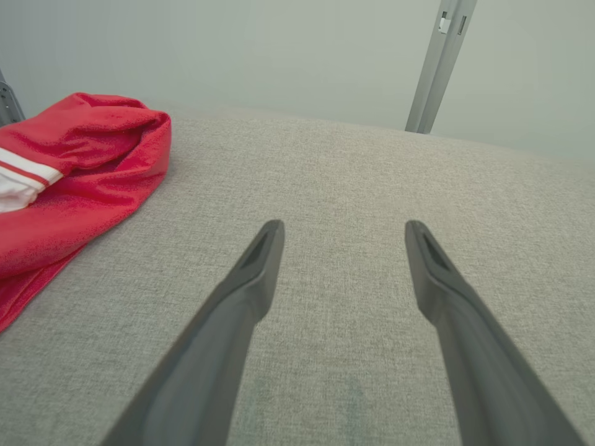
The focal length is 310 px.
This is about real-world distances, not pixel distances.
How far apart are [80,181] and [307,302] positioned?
17.7 centimetres

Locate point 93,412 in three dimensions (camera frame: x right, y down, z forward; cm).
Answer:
(-9.3, 8.7, 14.7)

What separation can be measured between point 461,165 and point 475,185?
0.143 feet

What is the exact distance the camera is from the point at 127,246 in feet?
0.697

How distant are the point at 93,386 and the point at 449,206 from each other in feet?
0.894

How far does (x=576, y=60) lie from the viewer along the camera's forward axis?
555 mm

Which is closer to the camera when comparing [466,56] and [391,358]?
[391,358]

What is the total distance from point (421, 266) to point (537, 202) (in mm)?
283

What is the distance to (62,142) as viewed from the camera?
0.214 meters

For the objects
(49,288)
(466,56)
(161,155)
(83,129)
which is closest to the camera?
(49,288)

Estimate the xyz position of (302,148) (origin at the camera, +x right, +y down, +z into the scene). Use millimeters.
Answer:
(6, -80, 325)

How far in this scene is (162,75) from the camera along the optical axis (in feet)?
2.299

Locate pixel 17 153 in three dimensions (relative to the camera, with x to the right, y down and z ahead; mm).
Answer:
(-180, -45, 207)

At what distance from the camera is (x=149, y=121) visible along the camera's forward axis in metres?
0.238

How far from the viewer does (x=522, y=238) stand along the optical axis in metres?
0.232

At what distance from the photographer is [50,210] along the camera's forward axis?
210 mm

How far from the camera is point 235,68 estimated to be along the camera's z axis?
0.670 m

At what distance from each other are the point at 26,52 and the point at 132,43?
0.259 metres

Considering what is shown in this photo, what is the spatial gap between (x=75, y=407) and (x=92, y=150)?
0.534ft

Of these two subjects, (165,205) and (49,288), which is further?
(165,205)

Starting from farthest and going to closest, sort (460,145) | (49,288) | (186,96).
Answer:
(186,96), (460,145), (49,288)

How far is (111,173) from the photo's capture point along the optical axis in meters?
0.228
